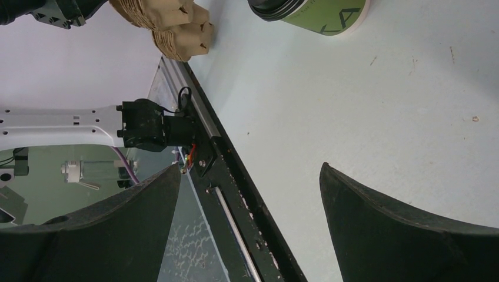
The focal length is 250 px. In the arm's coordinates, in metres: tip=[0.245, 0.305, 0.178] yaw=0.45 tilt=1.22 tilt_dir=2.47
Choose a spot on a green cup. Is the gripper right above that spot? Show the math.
Green cup: at (328, 17)
Where the gripper would land: (376, 169)
Error right in the image ≈ -0.010 m
Error up in the image ≈ 0.147 m
Image right, in the arm's axes = (cos(yaw), sin(yaw)) = (cos(0.45), sin(0.45)) = (0.900, 0.435)
Image up, in the arm's axes = (-sin(yaw), cos(yaw)) = (-0.435, 0.900)
Move = error right × image right + error up × image up = -0.010 × (0.900, 0.435) + 0.147 × (-0.435, 0.900) = (-0.073, 0.128) m
Target = tip + move = (0.245, 0.305) + (-0.073, 0.128) = (0.172, 0.433) m
Length of the move = √((-0.073)² + 0.128²) = 0.147 m
Lined up (within 0.02 m)? 0.147 ≥ 0.02, so no
